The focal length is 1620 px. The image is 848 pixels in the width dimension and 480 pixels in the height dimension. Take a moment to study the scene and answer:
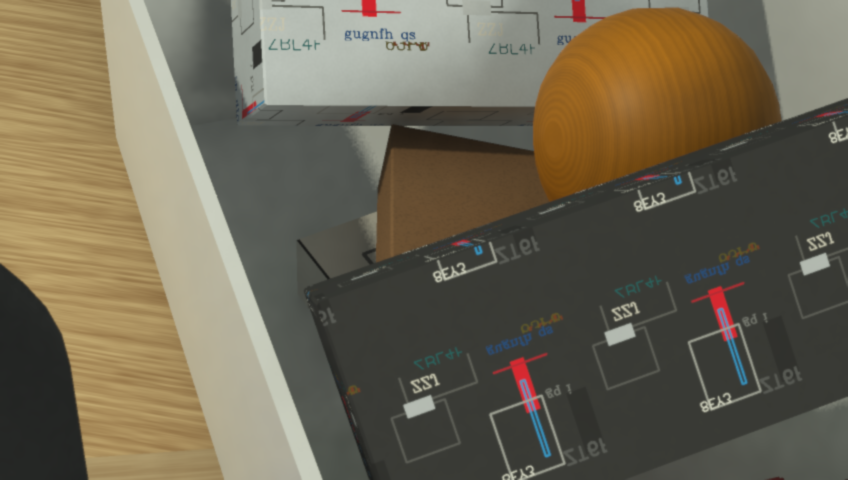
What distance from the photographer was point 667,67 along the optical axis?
0.492 m

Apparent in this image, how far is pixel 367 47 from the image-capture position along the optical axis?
1.859 ft

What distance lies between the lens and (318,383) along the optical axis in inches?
22.91

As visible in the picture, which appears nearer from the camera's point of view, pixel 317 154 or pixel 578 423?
pixel 578 423

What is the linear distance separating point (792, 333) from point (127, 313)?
0.928ft

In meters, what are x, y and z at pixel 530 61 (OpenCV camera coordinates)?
(0.039, -0.065, 0.588)

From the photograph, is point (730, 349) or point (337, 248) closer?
point (730, 349)

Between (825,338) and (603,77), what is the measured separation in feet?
0.392

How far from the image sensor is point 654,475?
0.555m

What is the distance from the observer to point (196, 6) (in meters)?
0.654

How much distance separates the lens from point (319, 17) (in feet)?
1.843

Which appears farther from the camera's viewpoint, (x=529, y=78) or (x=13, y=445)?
(x=529, y=78)

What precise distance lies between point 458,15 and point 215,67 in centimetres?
13.8

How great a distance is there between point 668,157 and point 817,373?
96 millimetres

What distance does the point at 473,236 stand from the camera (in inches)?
17.43

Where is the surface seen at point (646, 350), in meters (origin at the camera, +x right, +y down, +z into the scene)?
(0.057, 0.028, 0.413)

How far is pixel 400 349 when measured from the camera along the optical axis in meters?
0.405

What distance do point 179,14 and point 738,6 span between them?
0.231 m

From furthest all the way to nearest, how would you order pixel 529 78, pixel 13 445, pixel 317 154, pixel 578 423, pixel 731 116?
pixel 317 154, pixel 529 78, pixel 731 116, pixel 578 423, pixel 13 445

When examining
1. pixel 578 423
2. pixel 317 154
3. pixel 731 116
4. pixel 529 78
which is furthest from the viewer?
pixel 317 154

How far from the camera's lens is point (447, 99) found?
575 millimetres

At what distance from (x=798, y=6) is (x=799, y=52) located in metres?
0.018

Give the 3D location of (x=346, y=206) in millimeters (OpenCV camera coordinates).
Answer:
(-31, -14, 656)
